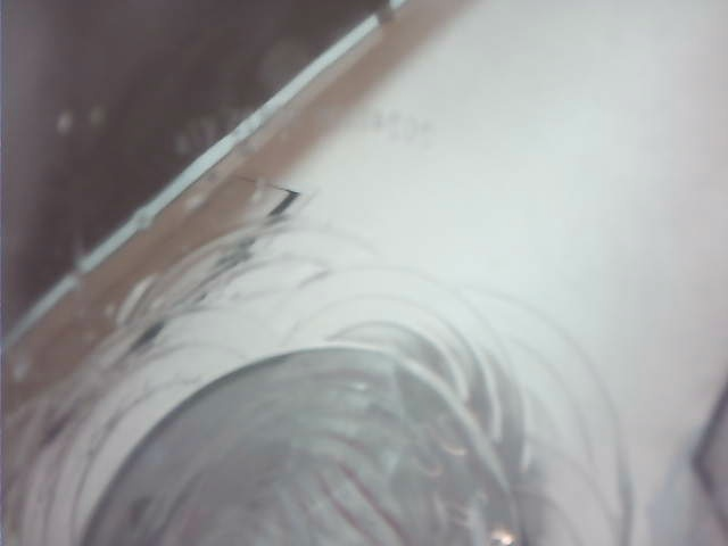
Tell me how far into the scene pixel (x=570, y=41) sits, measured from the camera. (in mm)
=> Around 469 millimetres.
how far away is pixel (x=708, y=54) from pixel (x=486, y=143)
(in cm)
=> roughly 17.8 centimetres
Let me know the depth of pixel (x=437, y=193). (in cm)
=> I'd say 38.2 centimetres.
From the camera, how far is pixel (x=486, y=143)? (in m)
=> Roughly 0.405 metres from the viewpoint.
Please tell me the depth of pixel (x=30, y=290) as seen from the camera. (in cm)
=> Looks like 43.0 centimetres.
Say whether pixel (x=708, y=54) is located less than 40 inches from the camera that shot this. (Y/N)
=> Y
